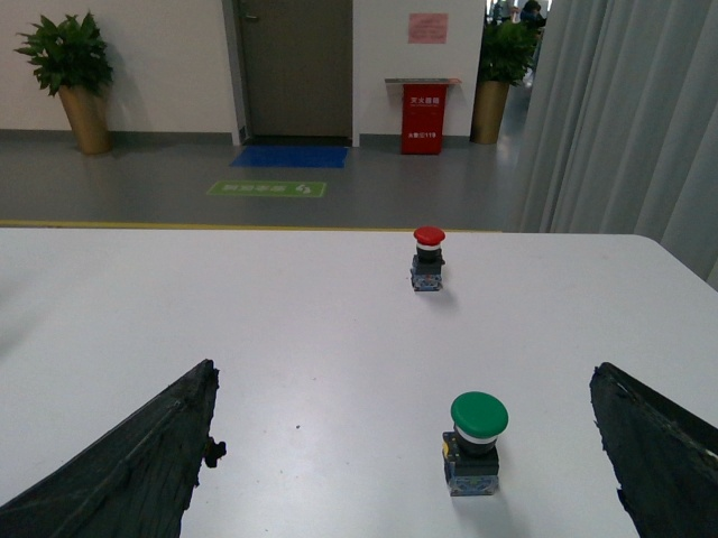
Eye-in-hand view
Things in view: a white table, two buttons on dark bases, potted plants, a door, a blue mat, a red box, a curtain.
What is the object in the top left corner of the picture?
It is a leafy green plant in a tall tan pot.
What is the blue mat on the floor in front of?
The grey door
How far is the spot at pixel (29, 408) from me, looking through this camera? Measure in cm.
Around 39.4 centimeters
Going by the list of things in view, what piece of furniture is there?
Table
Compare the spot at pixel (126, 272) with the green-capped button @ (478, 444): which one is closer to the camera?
The green-capped button @ (478, 444)
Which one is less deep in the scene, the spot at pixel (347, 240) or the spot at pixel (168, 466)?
The spot at pixel (168, 466)
